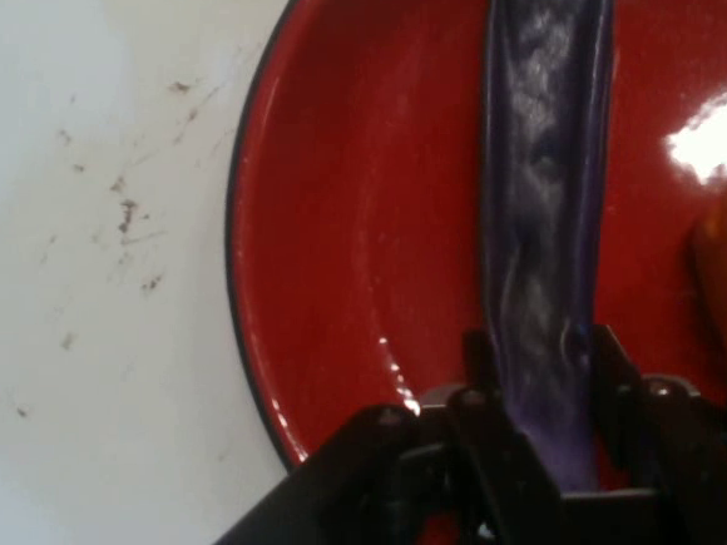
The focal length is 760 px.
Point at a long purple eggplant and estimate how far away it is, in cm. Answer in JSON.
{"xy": [548, 46], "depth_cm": 21.6}
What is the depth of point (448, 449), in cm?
13.5
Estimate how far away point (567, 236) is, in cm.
20.1
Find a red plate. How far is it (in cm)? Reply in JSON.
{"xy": [354, 216], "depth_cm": 23.7}
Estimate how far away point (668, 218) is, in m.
0.220
